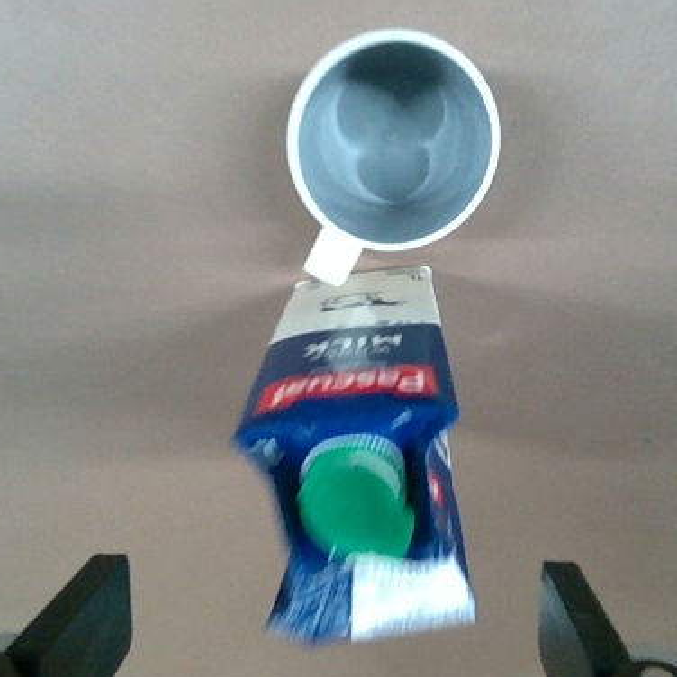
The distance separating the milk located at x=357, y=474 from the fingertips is 3.9 centimetres.
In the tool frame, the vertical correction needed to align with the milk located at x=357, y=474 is 2.1 centimetres up.
